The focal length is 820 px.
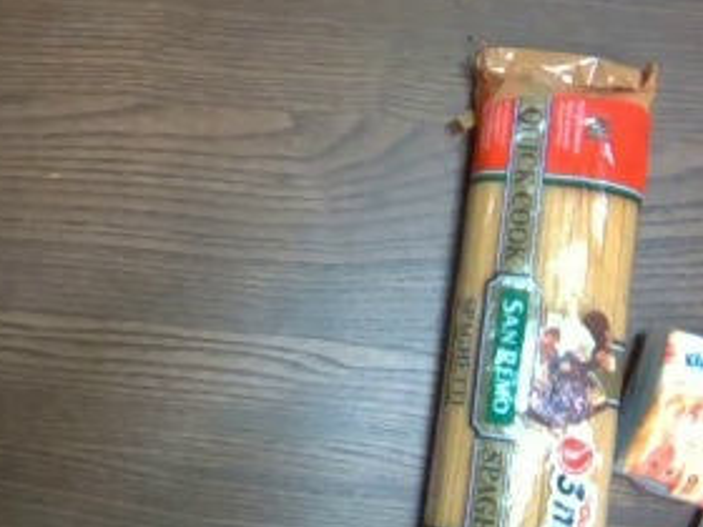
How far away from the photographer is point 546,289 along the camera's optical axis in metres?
0.416

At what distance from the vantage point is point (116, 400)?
1.359 feet

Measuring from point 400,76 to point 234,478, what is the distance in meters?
0.235

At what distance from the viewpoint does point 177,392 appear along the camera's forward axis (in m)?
0.419

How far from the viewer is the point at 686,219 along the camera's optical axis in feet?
1.535

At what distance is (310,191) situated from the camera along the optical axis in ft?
1.464

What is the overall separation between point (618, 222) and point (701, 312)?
0.243ft

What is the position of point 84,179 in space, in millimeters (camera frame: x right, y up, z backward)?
(-146, 46, -432)

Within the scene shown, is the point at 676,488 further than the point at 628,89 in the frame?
No

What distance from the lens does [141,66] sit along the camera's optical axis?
0.447m

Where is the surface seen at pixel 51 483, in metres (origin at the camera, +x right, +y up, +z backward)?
(-0.157, -0.115, -0.403)

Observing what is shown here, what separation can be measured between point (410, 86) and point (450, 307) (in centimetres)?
12.3

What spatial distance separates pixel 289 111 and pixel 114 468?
21.4cm

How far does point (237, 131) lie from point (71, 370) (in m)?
0.157

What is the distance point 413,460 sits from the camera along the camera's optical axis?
42.8 centimetres

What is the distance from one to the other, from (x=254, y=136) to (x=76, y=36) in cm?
11.7

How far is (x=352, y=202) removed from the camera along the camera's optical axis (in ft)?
1.470

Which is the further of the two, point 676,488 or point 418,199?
point 418,199

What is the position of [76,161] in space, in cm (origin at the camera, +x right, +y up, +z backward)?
(-15.1, 5.6, -43.3)

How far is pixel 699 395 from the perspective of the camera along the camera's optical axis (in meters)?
0.417
